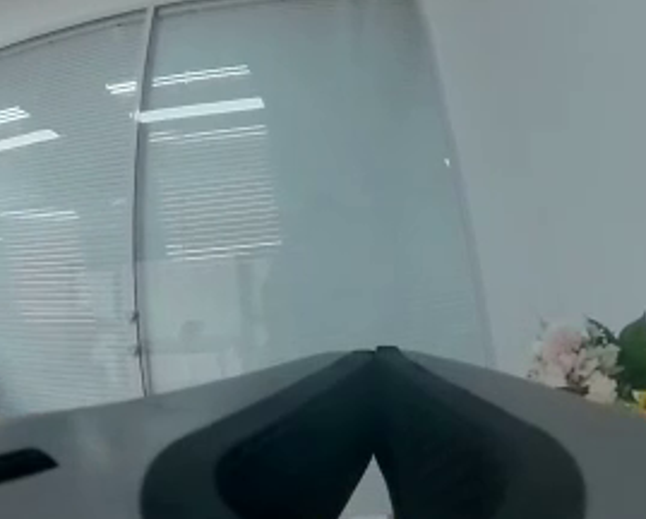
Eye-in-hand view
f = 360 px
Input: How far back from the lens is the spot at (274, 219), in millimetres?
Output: 1121
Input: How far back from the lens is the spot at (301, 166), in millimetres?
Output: 1121
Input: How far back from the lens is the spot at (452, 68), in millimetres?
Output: 1077
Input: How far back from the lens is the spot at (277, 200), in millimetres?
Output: 1123
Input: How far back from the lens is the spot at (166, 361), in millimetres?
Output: 1129
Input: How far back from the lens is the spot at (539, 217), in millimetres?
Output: 1039
